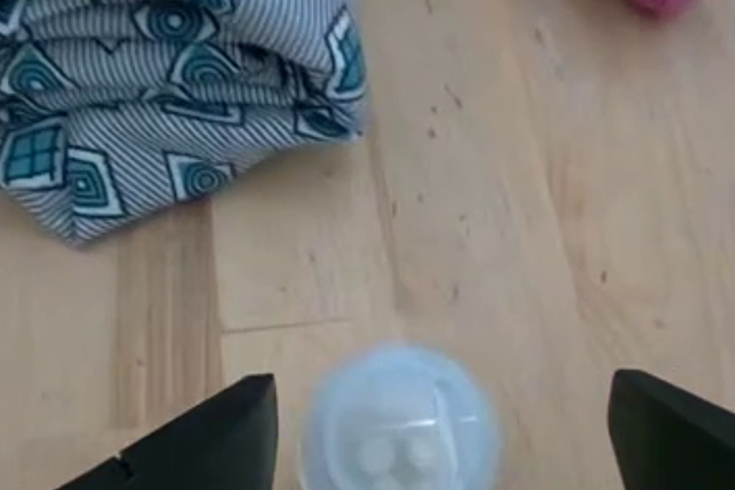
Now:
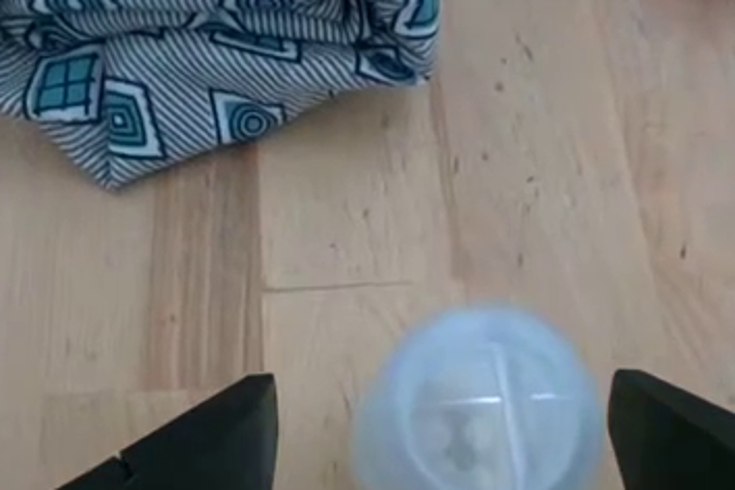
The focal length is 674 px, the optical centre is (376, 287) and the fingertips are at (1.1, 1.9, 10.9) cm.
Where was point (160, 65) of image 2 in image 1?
[118, 133]
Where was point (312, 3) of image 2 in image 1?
[251, 73]
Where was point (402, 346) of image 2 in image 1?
[348, 377]
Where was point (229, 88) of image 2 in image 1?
[181, 150]
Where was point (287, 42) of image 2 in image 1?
[231, 108]
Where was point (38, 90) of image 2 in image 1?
[6, 161]
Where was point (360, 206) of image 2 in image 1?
[307, 251]
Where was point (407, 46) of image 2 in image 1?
[339, 107]
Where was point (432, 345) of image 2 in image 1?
[375, 375]
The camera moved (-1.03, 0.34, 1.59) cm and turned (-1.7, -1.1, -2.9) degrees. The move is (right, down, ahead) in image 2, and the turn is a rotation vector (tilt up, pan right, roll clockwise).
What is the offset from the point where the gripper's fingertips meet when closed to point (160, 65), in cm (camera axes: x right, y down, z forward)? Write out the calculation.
In image 1: (118, 133)
Lens distortion: small
Without the rotation = (118, 133) rotated by (1.7, 1.1, 2.9) degrees = (139, 100)
Disparity in y = 100 - 65 = 35 px
Pixels from centre = 100 - 287 = -187 px
Depth = (focal length · move down - pixels from centre · move ahead) / disparity = (674 · 0.34 - (-187) · 1.59) / 35 = (229.16 - (-297.33)) / 35 = 526.49 / 35 = 15.0 cm
Right of the camera = (x - centre x) · depth / focal length = (160 - 376) · 15.0 / 674 = -4.8 cm
Down from the camera = (y - centre y) · depth / focal length = (65 - 287) · 15.0 / 674 = -4.9 cm
Offset = (right, down, depth) - fingertips = (-4.8, -4.9, 15.0) - (1.1, 1.9, 10.9) = (-5.9, -6.8, 4.1) cm
Would the fingertips close on that exact spot? no
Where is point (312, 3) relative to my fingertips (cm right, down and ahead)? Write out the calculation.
In image 1: (251, 73)
Lens distortion: small
Without the rotation = (251, 73) rotated by (1.7, 1.1, 2.9) degrees = (275, 46)
Disparity in y = 46 - 3 = 43 px
Pixels from centre = 46 - 287 = -241 px
Depth = (focal length · move down - pixels from centre · move ahead) / disparity = (674 · 0.34 - (-241) · 1.59) / 43 = (229.16 - (-383.19)) / 43 = 612.35 / 43 = 14.2 cm
Right of the camera = (x - centre x) · depth / focal length = (312 - 376) · 14.2 / 674 = -1.3 cm
Down from the camera = (y - centre y) · depth / focal length = (3 - 287) · 14.2 / 674 = -6.0 cm
Offset = (right, down, depth) - fingertips = (-1.3, -6.0, 14.2) - (1.1, 1.9, 10.9) = (-2.4, -7.9, 3.3) cm
Would the fingertips close on that exact spot? no
